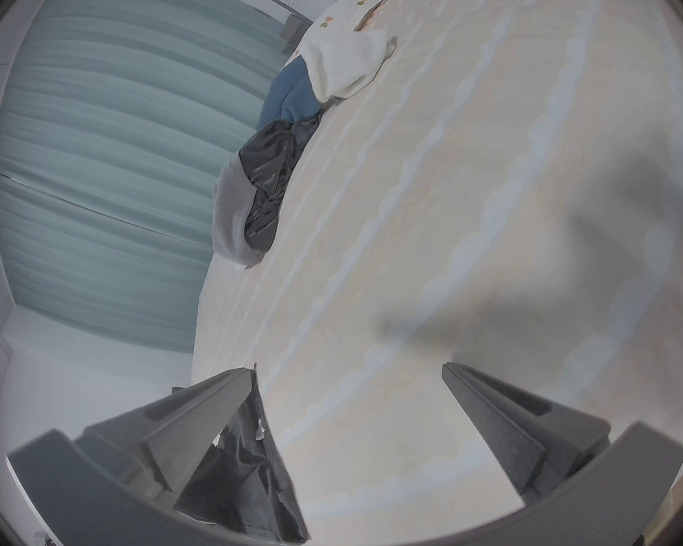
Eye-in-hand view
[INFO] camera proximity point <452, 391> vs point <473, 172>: Point <452, 391>
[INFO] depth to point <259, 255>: 15 inches
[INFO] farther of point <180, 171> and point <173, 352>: Point <173, 352>
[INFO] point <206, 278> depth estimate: 50 inches
